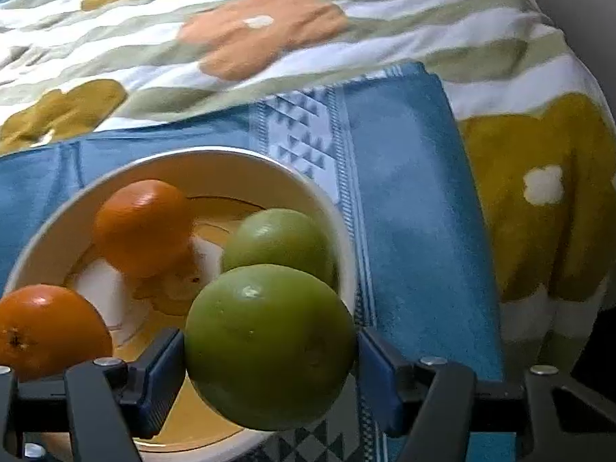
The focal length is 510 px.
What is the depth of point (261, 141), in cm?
36.3
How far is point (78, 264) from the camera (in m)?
0.311
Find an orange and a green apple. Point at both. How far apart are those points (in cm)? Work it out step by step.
Orange: at (143, 227), depth ≈ 26.8 cm
Green apple: at (268, 338), depth ≈ 12.2 cm
Difference across the image ≈ 7.1 cm
Depth difference = 26.8 - 12.2 = 14.6 cm
Total distance = sqrt(difference across the image^2 + depth difference^2) = sqrt(7.1^2 + 14.6^2) = 16.2 cm
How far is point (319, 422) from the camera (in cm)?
22.8
